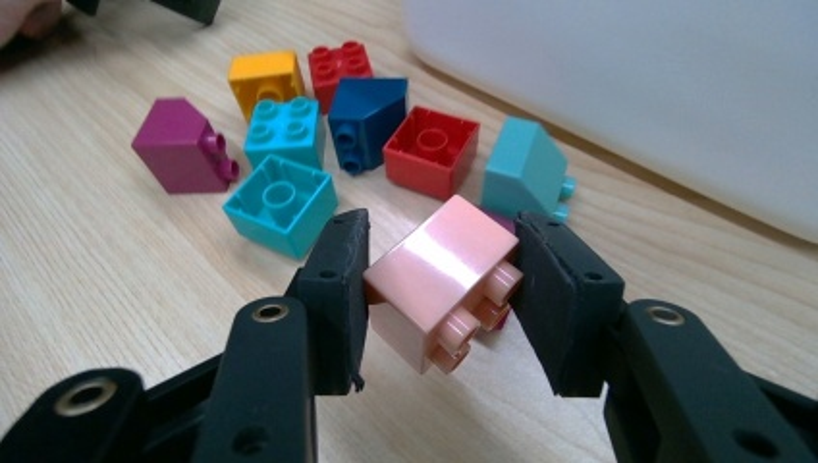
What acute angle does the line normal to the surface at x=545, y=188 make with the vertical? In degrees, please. 48°.
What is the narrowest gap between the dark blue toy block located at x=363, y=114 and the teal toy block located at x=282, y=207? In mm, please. 15 mm.
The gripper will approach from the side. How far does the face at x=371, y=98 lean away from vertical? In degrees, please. 88°.
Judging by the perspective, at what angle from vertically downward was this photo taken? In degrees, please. 35°.
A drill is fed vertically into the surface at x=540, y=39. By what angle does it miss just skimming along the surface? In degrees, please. 3°.
